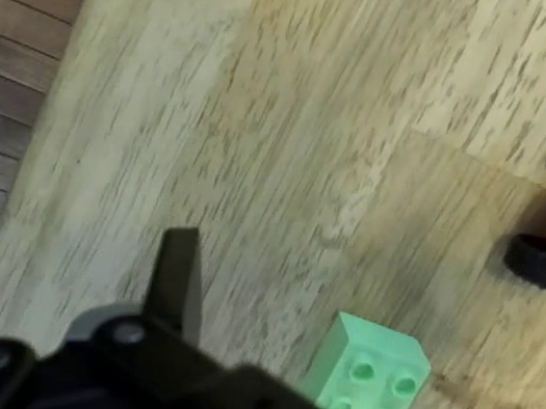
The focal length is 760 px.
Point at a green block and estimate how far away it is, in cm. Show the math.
Pixel: (368, 372)
Endpoints: (319, 347), (412, 400)
Span in pixels = √((412 − 319)² + (400 − 347)²) = 107 px
True span ≈ 3.5 cm
Depth = focal length × true span / span in pixels = 760 × 3.5 / 107 = 24.9 cm
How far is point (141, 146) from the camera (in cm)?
24.2
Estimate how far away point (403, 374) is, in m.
0.253
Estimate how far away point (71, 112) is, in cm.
23.9
